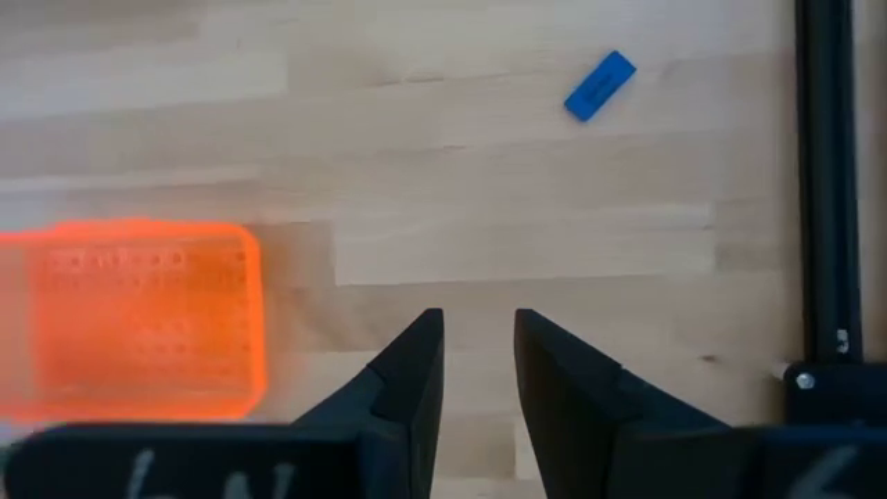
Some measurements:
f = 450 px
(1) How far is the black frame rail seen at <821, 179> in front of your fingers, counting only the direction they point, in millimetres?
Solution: It's 173mm.
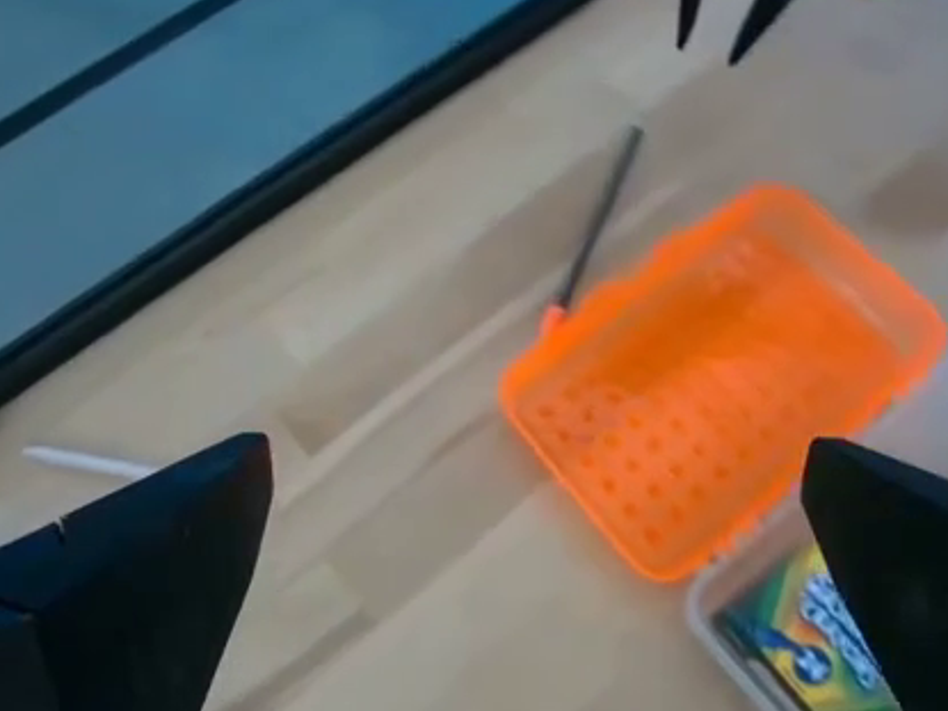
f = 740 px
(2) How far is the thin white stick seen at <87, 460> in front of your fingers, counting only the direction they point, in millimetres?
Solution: It's 266mm.
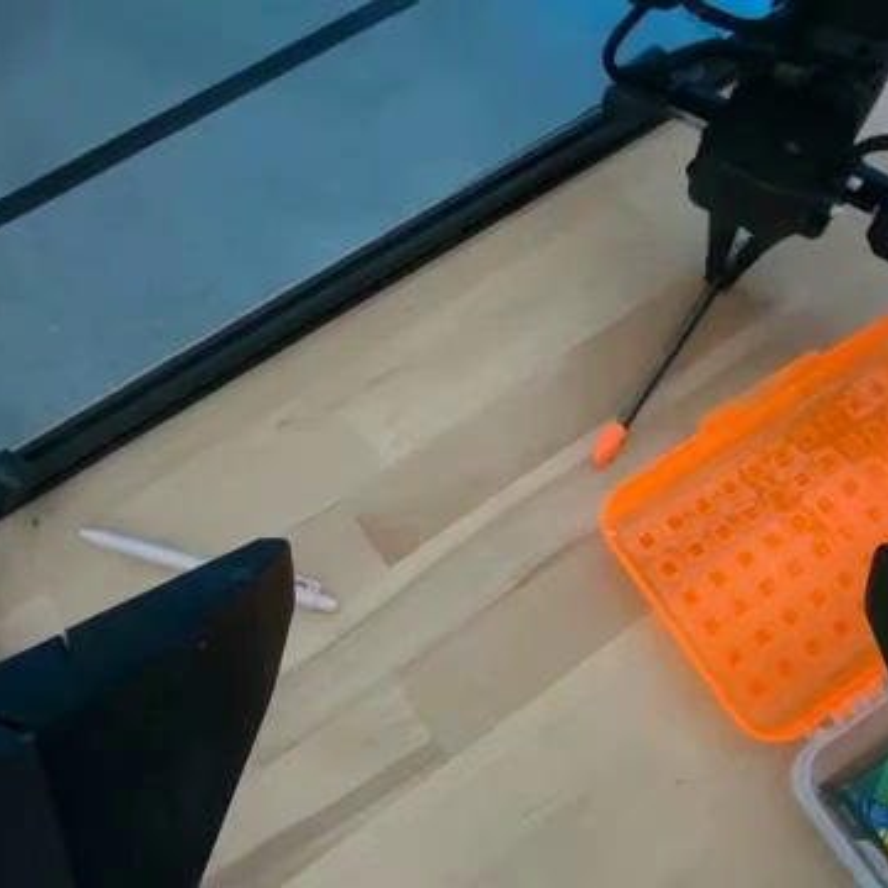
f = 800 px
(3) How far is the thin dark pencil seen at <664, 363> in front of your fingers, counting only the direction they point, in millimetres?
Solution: It's 336mm.
